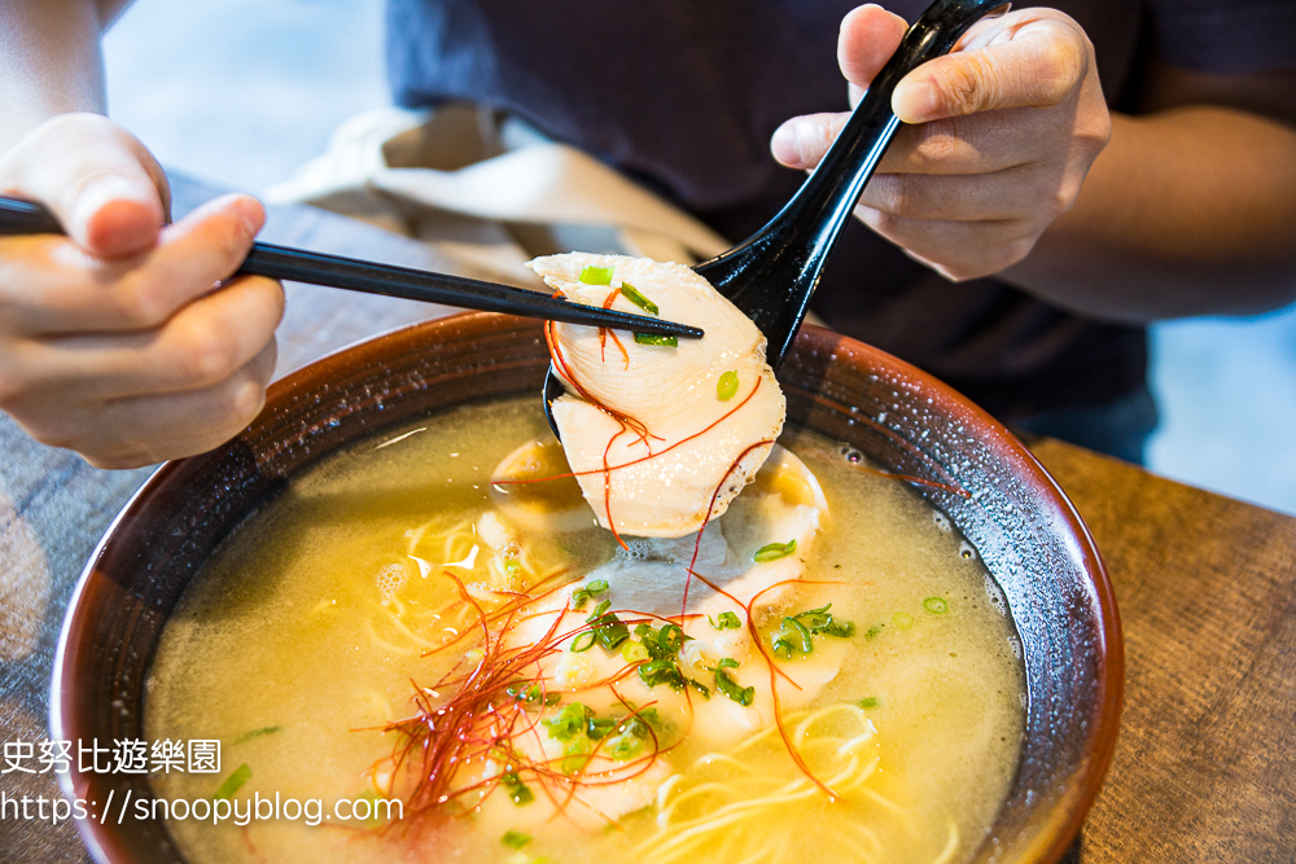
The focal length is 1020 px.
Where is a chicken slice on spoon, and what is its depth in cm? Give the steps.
Position in the image: (659, 398)
Opposite edges: (612, 255), (700, 527)
Span in pixels = √((700 − 612)² + (527 − 255)²) = 286 px
Actual span ≈ 6.8 cm
Distance from the camera = focal length × actual span ÷ span in pixels = 1020 × 6.8 ÷ 286 = 24.3 cm
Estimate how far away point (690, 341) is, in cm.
24.1
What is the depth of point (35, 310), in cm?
17.6
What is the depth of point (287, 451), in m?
0.260
